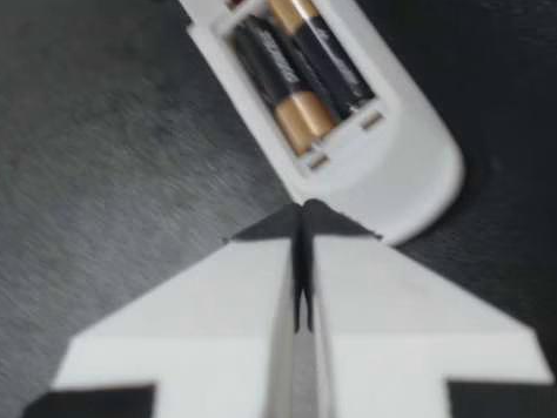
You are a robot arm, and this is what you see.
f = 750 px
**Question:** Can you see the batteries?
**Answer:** Yes.

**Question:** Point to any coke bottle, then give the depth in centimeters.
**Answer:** No coke bottle in this image.

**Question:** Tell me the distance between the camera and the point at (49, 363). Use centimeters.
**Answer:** 28.9

